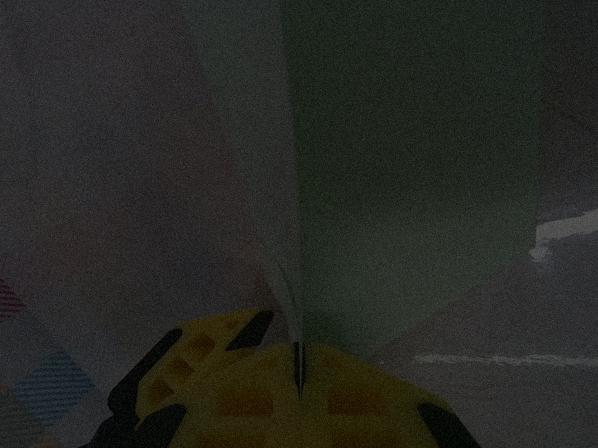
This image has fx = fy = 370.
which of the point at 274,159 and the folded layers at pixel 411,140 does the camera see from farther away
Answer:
The point at 274,159.
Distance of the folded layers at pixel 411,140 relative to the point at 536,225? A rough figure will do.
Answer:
4 cm.
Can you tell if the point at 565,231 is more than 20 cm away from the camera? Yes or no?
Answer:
No.
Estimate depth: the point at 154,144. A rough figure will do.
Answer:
16 cm.
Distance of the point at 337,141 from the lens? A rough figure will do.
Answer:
11 cm.
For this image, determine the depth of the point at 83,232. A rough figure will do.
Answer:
26 cm.
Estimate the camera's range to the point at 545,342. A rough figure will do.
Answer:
11 cm.
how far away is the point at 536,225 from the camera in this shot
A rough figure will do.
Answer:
9 cm.
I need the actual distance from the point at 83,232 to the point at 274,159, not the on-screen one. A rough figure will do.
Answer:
20 cm.
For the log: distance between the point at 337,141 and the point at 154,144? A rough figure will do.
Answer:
9 cm.
